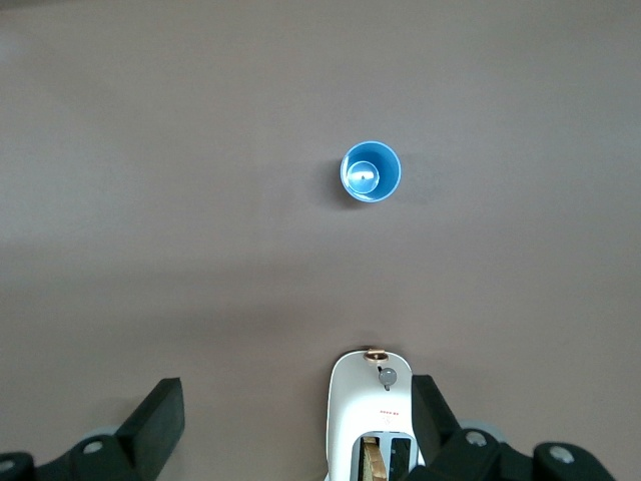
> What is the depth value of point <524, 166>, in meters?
approximately 0.636 m
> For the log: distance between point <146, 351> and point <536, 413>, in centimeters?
approximately 69.1 cm
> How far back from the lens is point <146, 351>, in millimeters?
approximately 668 mm
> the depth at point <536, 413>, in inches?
approximately 26.7 in
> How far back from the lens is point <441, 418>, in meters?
approximately 0.116 m
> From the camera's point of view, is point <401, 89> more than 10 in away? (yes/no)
yes
